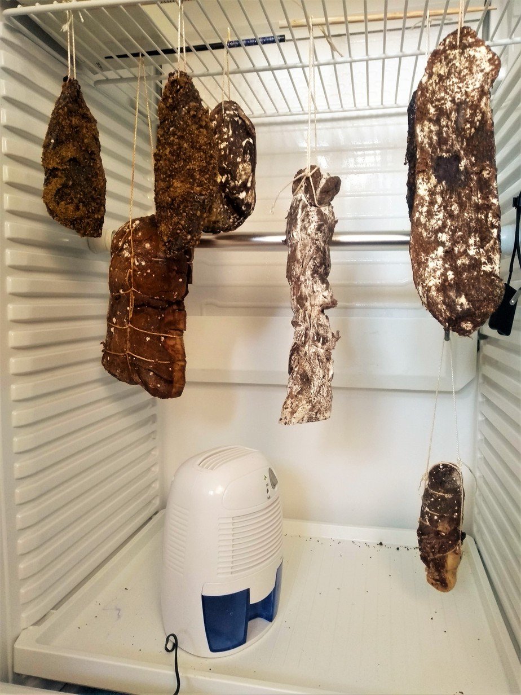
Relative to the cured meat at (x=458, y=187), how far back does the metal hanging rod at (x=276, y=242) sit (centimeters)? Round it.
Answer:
14 cm
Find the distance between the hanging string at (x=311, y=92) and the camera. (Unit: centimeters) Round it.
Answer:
80 cm
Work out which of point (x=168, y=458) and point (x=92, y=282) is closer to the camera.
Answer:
point (x=92, y=282)
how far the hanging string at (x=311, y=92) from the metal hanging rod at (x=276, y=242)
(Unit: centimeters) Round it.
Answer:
26 cm
